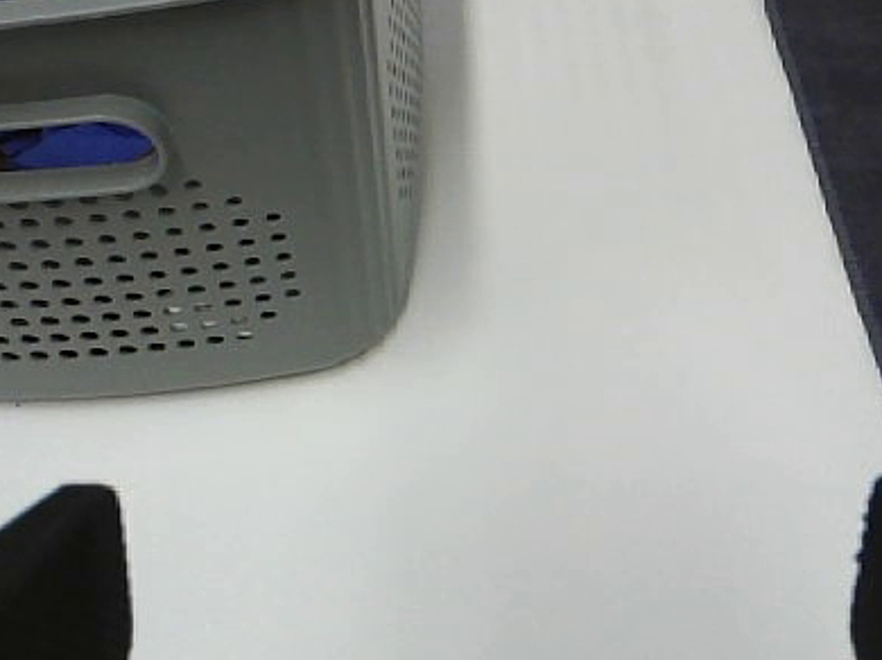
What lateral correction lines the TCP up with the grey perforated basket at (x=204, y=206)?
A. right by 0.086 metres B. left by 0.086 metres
B.
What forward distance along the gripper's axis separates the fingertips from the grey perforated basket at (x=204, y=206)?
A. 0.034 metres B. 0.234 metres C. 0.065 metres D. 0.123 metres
B.
